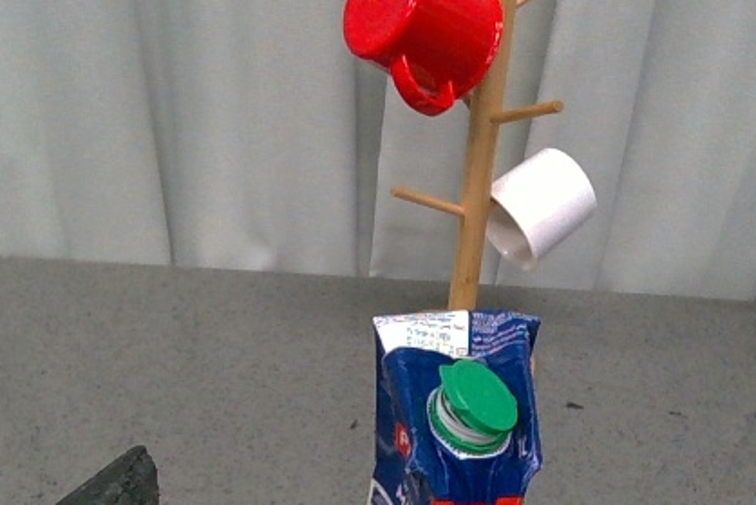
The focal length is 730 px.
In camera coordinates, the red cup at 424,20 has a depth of 15.8 inches.
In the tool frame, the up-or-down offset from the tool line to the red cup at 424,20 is 0.9 inches up.
